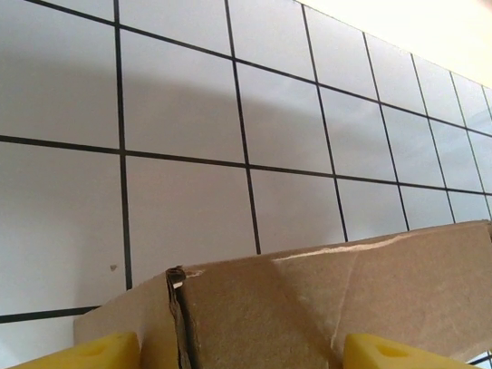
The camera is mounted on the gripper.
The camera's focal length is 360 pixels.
Guess how far the cardboard at <253, 328> is from the lens. No need to be exact. Answer in a sentence.
Answer:
The depth is 8 cm.
wrist view, fingers at the cardboard at <253, 328>, up or down? Answer in a sentence.
Answer:
Go up to aim at the cardboard at <253, 328>.
